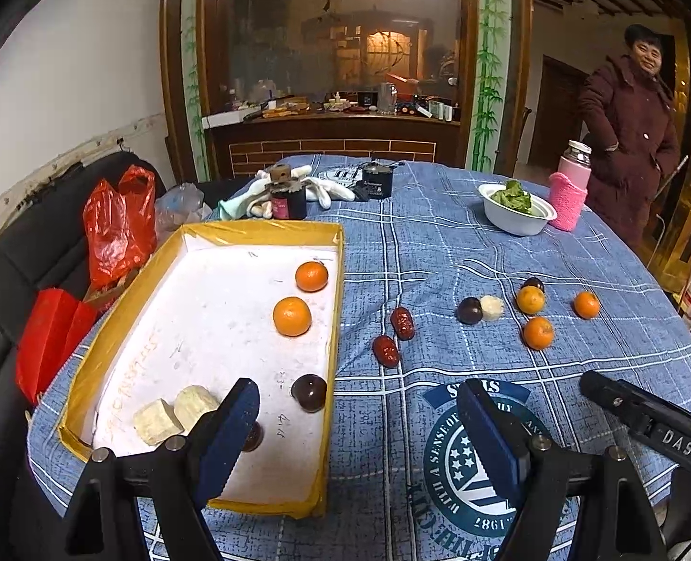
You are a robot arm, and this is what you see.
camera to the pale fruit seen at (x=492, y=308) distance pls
The camera is 0.280 metres from the pale fruit seen at (x=492, y=308).
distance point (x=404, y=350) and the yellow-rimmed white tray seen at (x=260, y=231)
Roughly 0.240 metres.
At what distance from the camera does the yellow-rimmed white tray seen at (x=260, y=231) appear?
The camera is 0.374 metres from the yellow-rimmed white tray seen at (x=260, y=231).
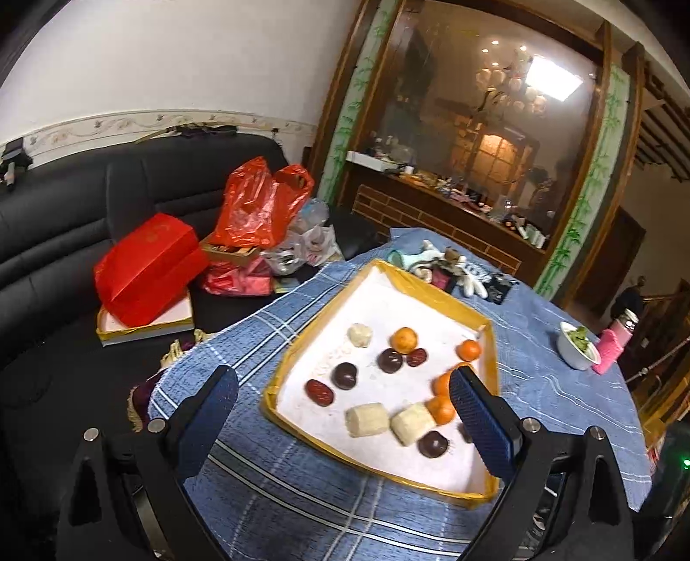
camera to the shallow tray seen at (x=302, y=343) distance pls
The camera is 0.258 metres from the shallow tray seen at (x=302, y=343).
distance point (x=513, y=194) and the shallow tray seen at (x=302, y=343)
Roughly 1.482 metres.
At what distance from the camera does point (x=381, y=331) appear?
The camera is 0.357 metres from point (x=381, y=331).
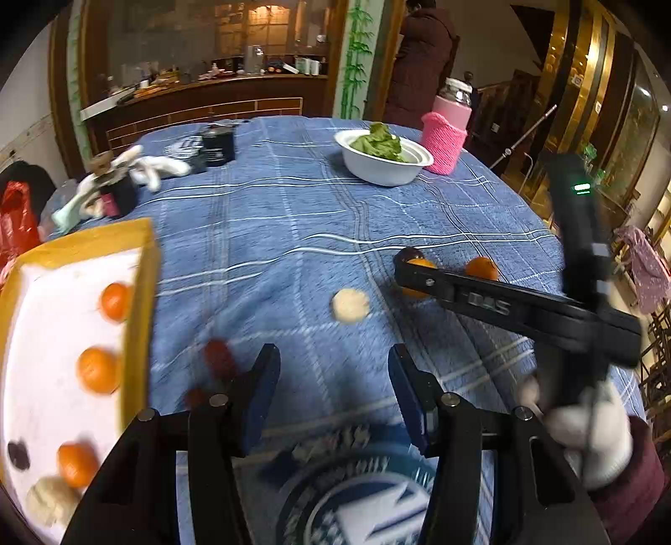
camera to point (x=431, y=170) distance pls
The camera is 0.419 metres from point (x=431, y=170).
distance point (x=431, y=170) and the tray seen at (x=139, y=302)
Roughly 0.475 metres.
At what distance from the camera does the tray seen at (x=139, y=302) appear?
The camera is 0.152 metres from the tray seen at (x=139, y=302).
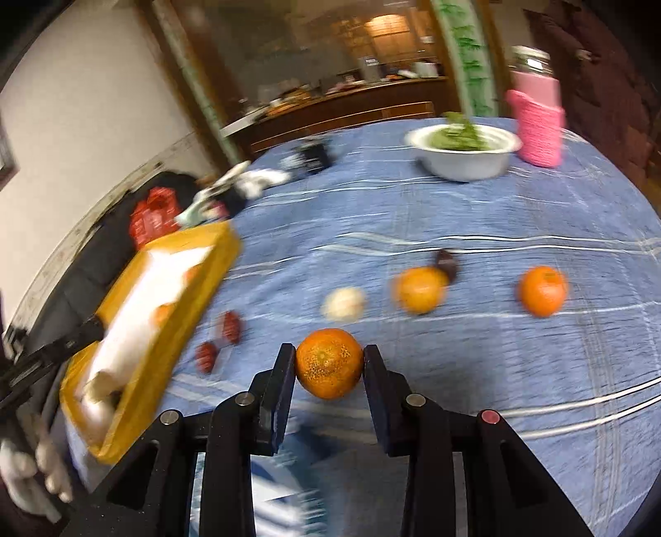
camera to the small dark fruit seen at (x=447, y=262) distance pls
The camera is 0.174 metres from the small dark fruit seen at (x=447, y=262).
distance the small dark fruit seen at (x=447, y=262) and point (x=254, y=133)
Roughly 1.385 metres.
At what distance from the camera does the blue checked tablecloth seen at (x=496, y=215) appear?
The camera is 0.213 metres from the blue checked tablecloth seen at (x=496, y=215).
